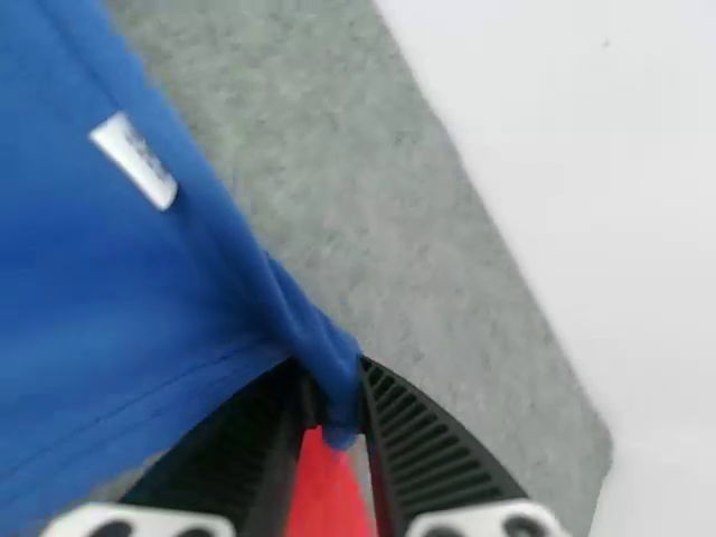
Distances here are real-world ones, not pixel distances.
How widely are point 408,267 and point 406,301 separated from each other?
0.080 ft

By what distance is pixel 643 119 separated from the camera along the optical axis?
1.047 ft

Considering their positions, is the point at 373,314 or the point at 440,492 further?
the point at 373,314

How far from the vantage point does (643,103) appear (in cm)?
31.3

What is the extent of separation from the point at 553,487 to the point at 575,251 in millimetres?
230

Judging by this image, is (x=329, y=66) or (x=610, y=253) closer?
(x=329, y=66)

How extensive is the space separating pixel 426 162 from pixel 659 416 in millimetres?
345

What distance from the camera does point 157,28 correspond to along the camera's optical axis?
0.245m

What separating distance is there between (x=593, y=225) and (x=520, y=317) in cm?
11.3

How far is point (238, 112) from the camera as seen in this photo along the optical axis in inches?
10.75

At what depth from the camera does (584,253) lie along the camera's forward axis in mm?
410

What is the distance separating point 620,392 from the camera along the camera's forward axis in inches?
19.58

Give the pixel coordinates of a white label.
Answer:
(135, 161)

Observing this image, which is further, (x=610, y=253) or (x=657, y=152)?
(x=610, y=253)

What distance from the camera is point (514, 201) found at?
408 mm

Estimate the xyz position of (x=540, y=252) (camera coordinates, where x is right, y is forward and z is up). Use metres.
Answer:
(0.146, 0.430, 0.014)

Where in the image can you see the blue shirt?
(135, 292)

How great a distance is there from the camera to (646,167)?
33.9 centimetres

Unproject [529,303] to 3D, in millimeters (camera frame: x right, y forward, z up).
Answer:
(151, 477, -33)
